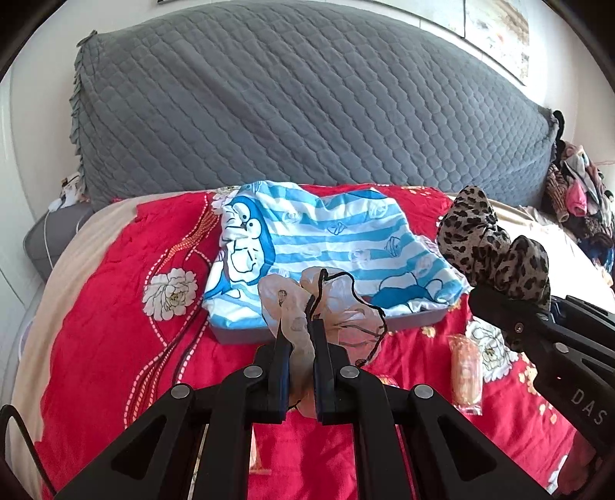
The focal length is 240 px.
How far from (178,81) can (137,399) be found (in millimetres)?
668

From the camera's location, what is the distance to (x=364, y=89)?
500 mm

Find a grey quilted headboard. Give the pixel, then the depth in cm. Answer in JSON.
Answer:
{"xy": [308, 108], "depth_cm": 51.8}

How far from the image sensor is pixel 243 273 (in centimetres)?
34.7

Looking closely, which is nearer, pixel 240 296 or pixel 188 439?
pixel 188 439

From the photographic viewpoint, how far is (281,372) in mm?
82

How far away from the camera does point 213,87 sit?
1.447 ft

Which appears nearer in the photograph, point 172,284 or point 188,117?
point 172,284

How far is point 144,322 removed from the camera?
261 millimetres

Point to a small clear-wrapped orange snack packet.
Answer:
(466,373)

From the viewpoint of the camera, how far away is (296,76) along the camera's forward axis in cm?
46.5

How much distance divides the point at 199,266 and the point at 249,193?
14.3 cm

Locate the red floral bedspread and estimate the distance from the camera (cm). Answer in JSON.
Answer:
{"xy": [115, 308], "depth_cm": 26.1}

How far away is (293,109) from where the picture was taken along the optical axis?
1.689 ft

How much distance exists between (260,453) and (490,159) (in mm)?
1077

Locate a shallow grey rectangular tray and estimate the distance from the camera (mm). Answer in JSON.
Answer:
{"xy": [419, 319], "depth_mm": 274}

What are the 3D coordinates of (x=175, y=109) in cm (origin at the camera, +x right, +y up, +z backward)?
(-33.0, 39.7, -44.8)

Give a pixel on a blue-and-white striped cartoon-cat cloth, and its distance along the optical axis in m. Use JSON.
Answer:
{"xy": [331, 239], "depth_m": 0.412}

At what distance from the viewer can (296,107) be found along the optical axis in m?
0.513

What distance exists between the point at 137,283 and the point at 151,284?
29 mm

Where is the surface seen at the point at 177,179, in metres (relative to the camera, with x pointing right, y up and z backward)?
(-0.345, 0.231, -0.556)

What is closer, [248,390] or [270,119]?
[248,390]
